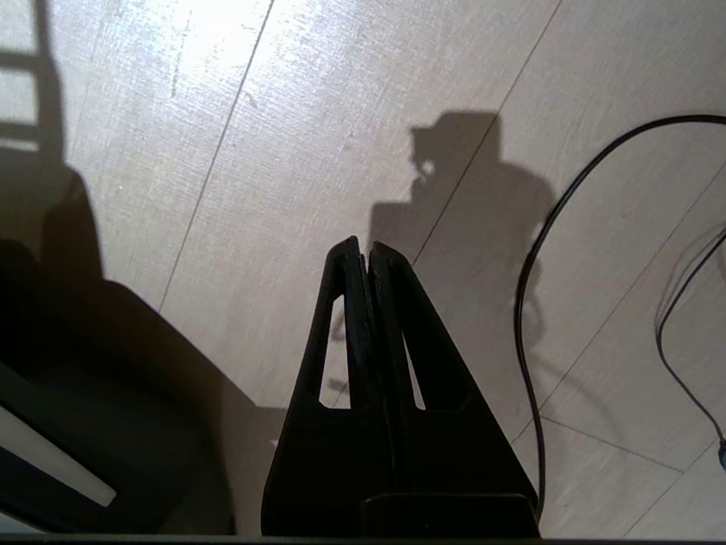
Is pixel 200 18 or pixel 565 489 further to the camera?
pixel 565 489

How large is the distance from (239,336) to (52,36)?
0.297 meters

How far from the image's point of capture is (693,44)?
1.334 feet

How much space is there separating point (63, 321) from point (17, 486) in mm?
255

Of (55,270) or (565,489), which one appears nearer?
(55,270)

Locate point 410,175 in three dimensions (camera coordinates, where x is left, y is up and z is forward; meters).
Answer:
(-0.040, 0.083, 0.431)

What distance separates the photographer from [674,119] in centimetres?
42.7

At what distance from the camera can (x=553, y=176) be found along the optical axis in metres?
0.441

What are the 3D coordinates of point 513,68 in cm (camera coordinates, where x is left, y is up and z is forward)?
(-11.8, 16.1, 40.3)

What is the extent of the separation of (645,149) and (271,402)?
16.53 inches

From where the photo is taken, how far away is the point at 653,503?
0.609 m

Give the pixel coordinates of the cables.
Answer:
(519, 318)

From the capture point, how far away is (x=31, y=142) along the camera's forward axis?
0.399 metres

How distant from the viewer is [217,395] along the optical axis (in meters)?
0.508

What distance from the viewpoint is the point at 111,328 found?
0.471 meters

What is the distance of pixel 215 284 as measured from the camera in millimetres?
460

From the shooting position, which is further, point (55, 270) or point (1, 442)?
point (55, 270)

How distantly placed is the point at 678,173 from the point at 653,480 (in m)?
0.363
